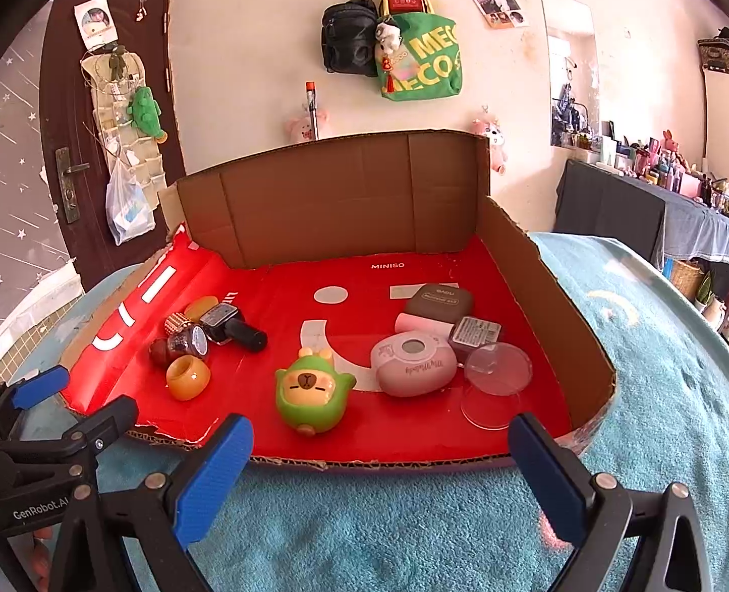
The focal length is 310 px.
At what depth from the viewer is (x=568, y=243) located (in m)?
0.36

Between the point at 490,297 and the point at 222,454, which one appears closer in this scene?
the point at 222,454

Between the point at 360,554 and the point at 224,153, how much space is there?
60.29 inches

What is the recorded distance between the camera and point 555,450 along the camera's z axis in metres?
0.07

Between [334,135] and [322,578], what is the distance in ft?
4.50

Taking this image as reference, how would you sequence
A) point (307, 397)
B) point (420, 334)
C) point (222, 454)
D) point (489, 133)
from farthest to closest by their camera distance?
1. point (489, 133)
2. point (420, 334)
3. point (307, 397)
4. point (222, 454)

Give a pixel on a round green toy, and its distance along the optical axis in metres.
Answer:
[313,391], 0.152 metres

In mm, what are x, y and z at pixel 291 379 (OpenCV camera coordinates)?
(-39, 44, 157)

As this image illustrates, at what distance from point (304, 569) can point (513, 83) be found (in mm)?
1550

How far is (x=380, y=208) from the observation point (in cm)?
31.8

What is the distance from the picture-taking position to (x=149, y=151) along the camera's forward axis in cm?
94.1

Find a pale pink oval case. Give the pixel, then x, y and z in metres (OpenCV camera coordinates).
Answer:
(414, 363), at (0.028, 0.038, 0.171)

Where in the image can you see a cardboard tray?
(540, 280)

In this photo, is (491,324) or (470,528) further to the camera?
(491,324)

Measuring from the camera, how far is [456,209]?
30.9 centimetres

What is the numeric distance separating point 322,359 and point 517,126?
1.42 m

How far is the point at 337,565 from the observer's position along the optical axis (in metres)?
0.10

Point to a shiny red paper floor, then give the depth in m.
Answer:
(288, 290), 0.306 m

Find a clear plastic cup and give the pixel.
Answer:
(495, 383)

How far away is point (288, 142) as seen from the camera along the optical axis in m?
1.21

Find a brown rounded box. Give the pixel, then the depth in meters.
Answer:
(439, 302), 0.230 meters

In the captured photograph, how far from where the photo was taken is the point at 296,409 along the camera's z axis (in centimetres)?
14.7

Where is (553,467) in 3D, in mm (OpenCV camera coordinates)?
(53, 47, 65)
